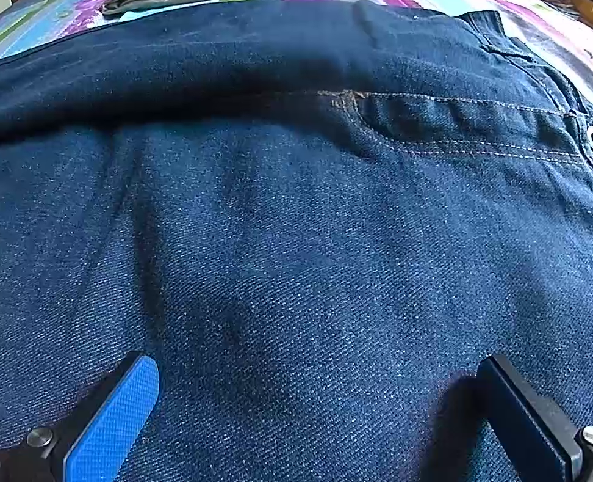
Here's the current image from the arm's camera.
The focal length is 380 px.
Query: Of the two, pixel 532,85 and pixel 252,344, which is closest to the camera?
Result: Pixel 252,344.
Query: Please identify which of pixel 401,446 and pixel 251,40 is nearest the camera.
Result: Pixel 401,446.
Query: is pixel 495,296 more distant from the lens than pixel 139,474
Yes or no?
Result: Yes.
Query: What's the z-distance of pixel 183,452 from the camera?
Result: 9.0 centimetres.
